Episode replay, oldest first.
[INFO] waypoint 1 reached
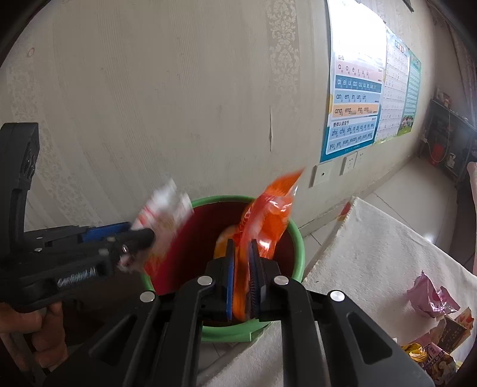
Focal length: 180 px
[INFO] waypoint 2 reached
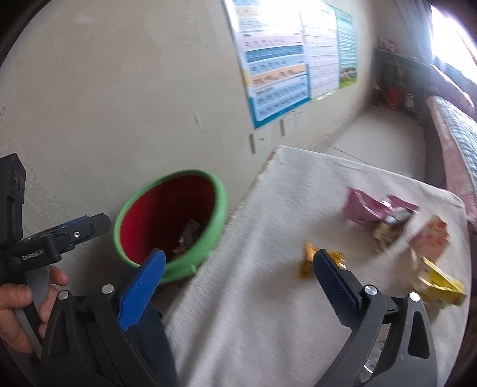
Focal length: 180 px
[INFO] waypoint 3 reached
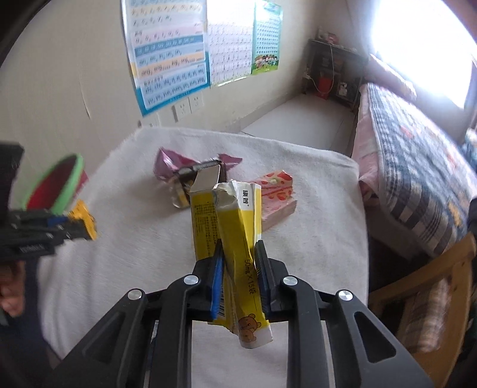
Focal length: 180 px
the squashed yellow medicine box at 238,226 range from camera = 98 mm
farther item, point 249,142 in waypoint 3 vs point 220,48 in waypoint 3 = point 220,48 in waypoint 3
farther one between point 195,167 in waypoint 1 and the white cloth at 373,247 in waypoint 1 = point 195,167 in waypoint 1
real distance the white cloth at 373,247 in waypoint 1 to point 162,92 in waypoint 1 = 450 mm
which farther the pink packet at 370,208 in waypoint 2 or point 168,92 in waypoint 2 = point 168,92 in waypoint 2
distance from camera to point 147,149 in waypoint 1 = 298 mm
